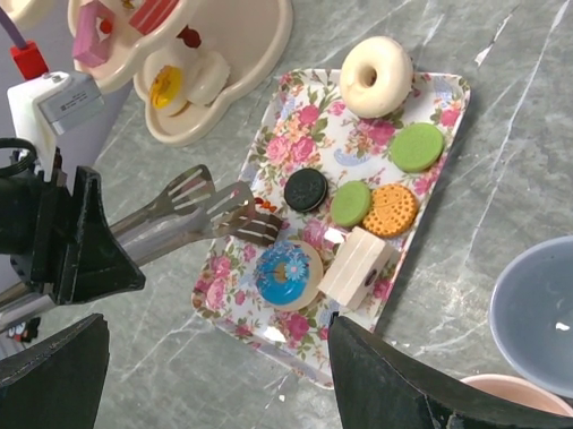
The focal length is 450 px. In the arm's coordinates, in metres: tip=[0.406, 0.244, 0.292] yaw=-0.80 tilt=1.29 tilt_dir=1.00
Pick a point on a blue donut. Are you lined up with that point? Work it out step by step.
Blue donut: pixel (282, 266)
Spot straight below the gripper: (439, 381)
Offset right in the image ~ -0.115 m
Offset up in the image ~ 0.109 m
Image right, in the arm's axes = (cos(yaw), sin(yaw)) = (cos(-0.80), sin(-0.80)) = (0.697, -0.717)
Image up, in the arm's axes = (-sin(yaw), cos(yaw)) = (0.717, 0.697)
Move = offset right * image right + offset up * image up = -0.115 * (0.697, -0.717) + 0.109 * (0.717, 0.697) = (-0.002, 0.158) m
New position = tip + move = (0.406, 0.244) + (-0.002, 0.158) = (0.404, 0.402) m
Distance to move = sqrt((-0.002)**2 + 0.158**2) = 0.158 m
Lined up (within 0.02 m)? 0.158 >= 0.02, so no
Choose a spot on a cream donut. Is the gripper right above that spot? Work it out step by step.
Cream donut: pixel (377, 70)
Spot straight below the gripper: (439, 381)
Offset right in the image ~ 0.001 m
Offset up in the image ~ 0.265 m
Image right, in the arm's axes = (cos(yaw), sin(yaw)) = (cos(-0.80), sin(-0.80)) = (0.697, -0.717)
Image up, in the arm's axes = (-sin(yaw), cos(yaw)) = (0.717, 0.697)
Move = offset right * image right + offset up * image up = 0.001 * (0.697, -0.717) + 0.265 * (0.717, 0.697) = (0.191, 0.184) m
New position = tip + move = (0.406, 0.244) + (0.191, 0.184) = (0.597, 0.428) m
Distance to move = sqrt(0.191**2 + 0.184**2) = 0.265 m
Lined up (within 0.02 m)? 0.265 >= 0.02, so no
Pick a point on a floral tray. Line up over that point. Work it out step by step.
Floral tray: pixel (309, 129)
Spot straight below the gripper: (439, 381)
Offset right in the image ~ -0.091 m
Offset up in the image ~ 0.268 m
Image right, in the arm's axes = (cos(yaw), sin(yaw)) = (cos(-0.80), sin(-0.80)) = (0.697, -0.717)
Image up, in the arm's axes = (-sin(yaw), cos(yaw)) = (0.717, 0.697)
Move = offset right * image right + offset up * image up = -0.091 * (0.697, -0.717) + 0.268 * (0.717, 0.697) = (0.129, 0.252) m
New position = tip + move = (0.406, 0.244) + (0.129, 0.252) = (0.535, 0.496) m
Distance to move = sqrt(0.129**2 + 0.252**2) = 0.283 m
Lined up already (within 0.02 m)? 0.283 >= 0.02, so no
